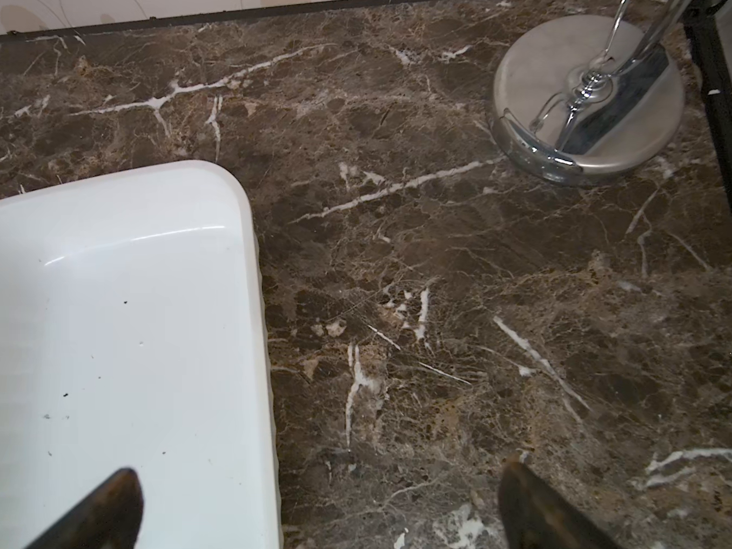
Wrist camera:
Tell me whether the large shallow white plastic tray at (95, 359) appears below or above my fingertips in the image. Above.
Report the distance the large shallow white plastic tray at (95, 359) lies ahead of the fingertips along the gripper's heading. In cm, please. Approx. 18.9 cm.
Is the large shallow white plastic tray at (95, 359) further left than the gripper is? Yes.
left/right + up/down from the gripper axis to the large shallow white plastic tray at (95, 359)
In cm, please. Left 19.6 cm / down 10.8 cm.
